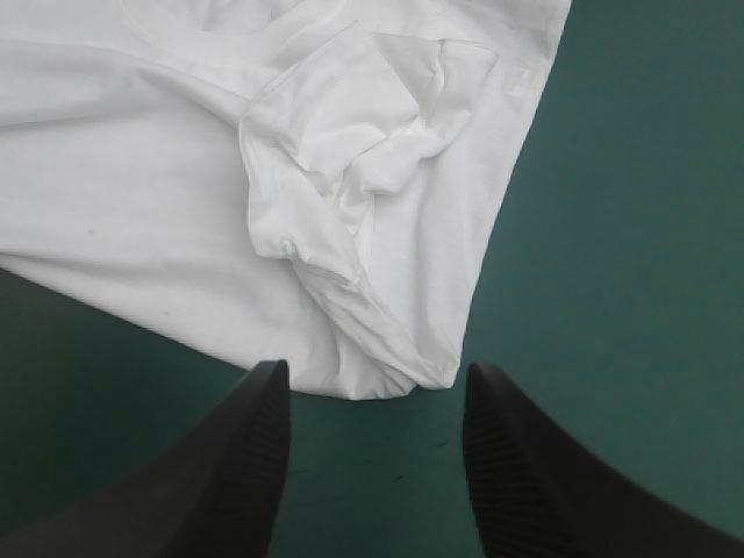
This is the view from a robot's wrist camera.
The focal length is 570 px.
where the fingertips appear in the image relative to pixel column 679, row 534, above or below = Above
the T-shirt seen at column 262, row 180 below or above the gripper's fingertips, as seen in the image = Above
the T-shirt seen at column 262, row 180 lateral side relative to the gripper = Left
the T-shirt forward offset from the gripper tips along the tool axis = 0.238 m
